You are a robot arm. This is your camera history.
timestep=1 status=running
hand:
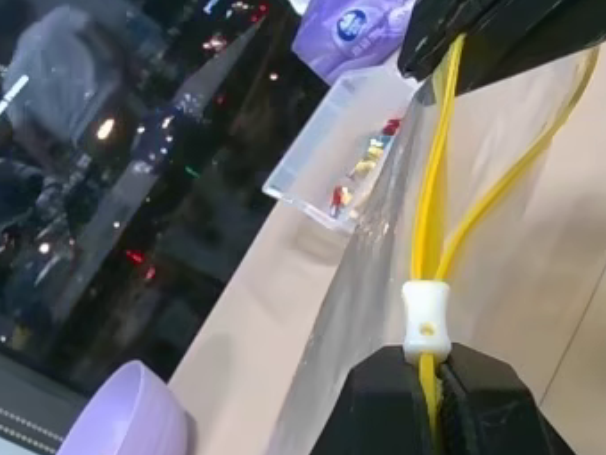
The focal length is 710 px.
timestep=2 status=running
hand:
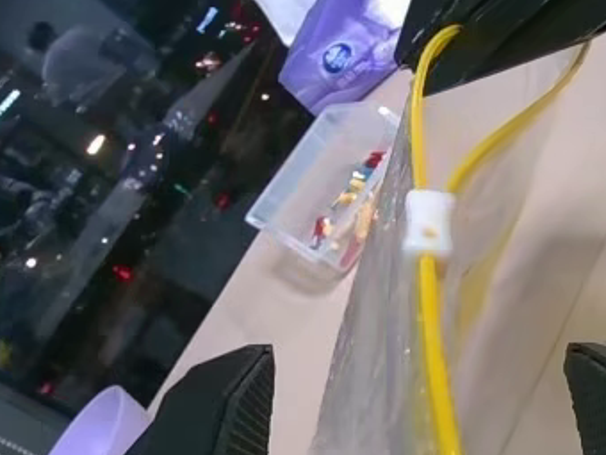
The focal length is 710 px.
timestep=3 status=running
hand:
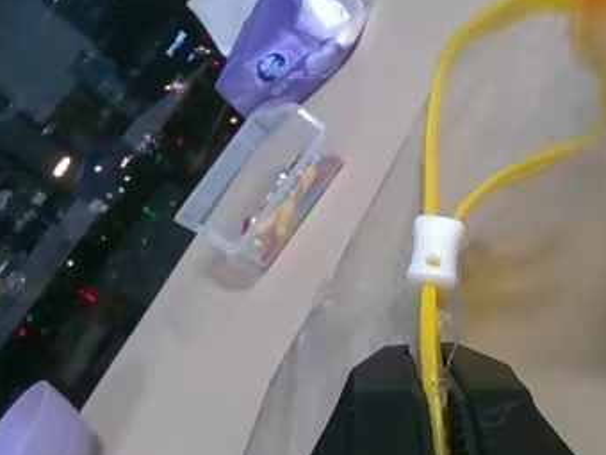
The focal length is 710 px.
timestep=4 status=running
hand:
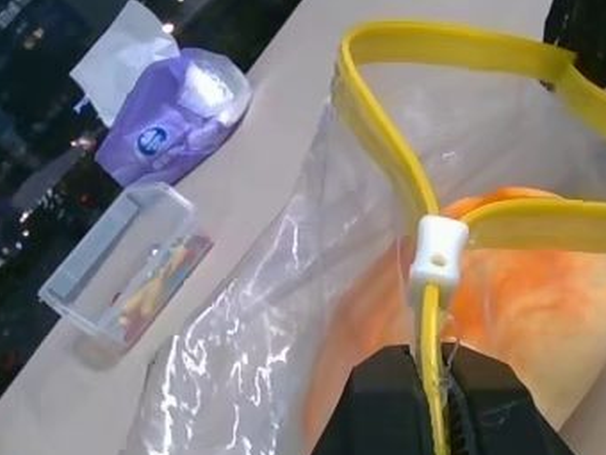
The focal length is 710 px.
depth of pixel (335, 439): 7 centimetres
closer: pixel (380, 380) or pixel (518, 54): pixel (380, 380)
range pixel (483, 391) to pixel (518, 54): 12 centimetres
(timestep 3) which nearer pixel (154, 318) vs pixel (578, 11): pixel (578, 11)
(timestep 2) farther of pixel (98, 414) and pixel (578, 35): pixel (98, 414)
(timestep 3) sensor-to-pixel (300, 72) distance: 62 centimetres
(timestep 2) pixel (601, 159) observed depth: 28 centimetres
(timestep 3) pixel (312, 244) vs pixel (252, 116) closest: pixel (312, 244)
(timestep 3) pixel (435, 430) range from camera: 8 centimetres
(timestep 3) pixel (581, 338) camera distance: 19 centimetres
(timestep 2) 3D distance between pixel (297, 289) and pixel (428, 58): 34 centimetres
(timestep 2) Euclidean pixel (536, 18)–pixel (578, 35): 1 centimetre
